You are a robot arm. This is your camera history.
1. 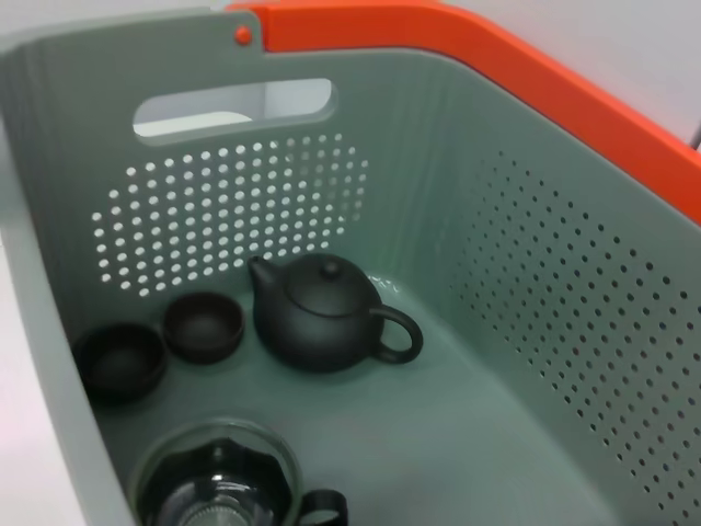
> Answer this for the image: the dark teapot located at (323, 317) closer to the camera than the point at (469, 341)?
Yes
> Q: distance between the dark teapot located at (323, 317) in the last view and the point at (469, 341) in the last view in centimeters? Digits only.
11.7
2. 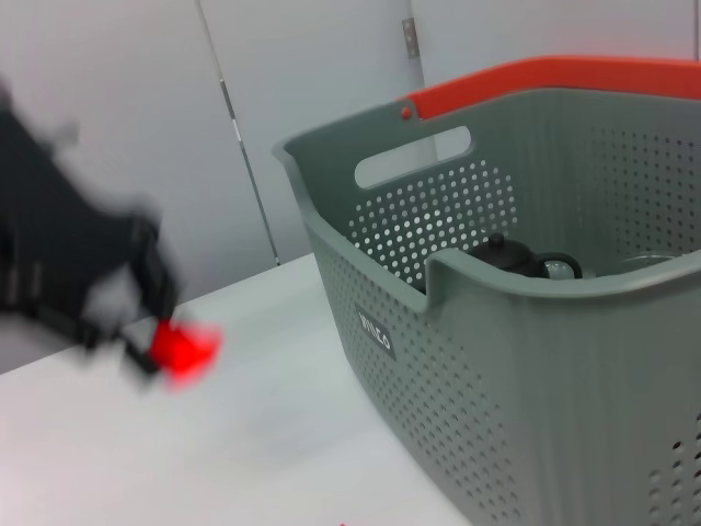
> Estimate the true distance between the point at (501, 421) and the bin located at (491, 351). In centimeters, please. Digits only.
3.8
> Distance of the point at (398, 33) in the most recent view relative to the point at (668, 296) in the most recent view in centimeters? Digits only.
67.0
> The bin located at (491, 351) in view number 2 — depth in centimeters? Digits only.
27.1
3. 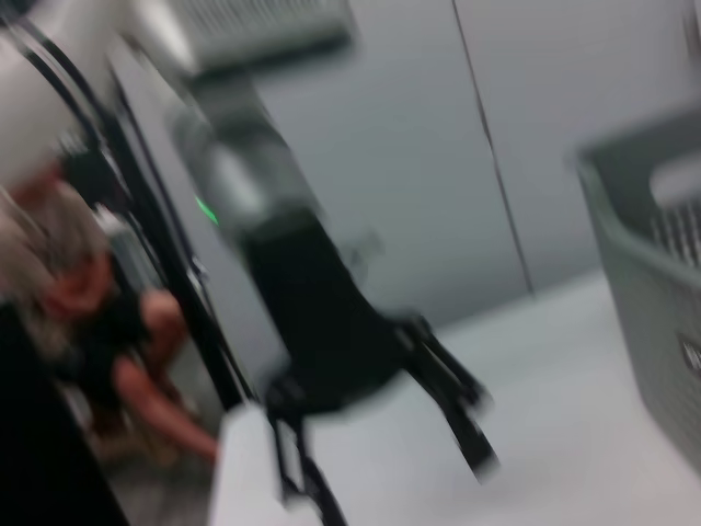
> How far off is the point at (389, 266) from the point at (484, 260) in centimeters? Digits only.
12.0
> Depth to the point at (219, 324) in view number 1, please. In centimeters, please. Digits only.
41.0
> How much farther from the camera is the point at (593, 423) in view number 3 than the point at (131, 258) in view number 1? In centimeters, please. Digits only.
14.9
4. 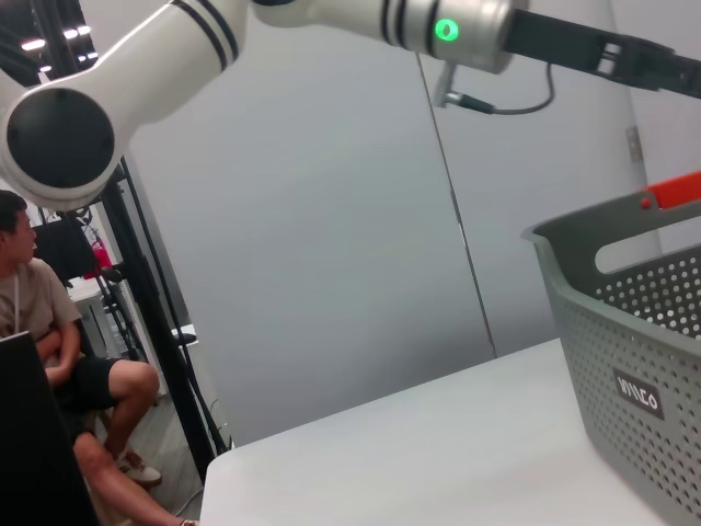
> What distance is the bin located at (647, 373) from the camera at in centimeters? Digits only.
41.3
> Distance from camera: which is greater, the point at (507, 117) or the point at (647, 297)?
point at (507, 117)
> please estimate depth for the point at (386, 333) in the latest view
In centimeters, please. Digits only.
91.6
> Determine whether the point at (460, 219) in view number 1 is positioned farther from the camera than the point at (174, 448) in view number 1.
Yes
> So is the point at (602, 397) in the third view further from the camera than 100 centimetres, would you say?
No
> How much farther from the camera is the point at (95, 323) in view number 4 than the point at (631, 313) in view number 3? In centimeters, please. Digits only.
276.2
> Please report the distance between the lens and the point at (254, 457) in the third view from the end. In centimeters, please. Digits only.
49.0
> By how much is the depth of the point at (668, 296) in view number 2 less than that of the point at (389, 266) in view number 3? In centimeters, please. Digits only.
61.7
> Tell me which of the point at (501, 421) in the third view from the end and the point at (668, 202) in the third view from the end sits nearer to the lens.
point at (501, 421) in the third view from the end
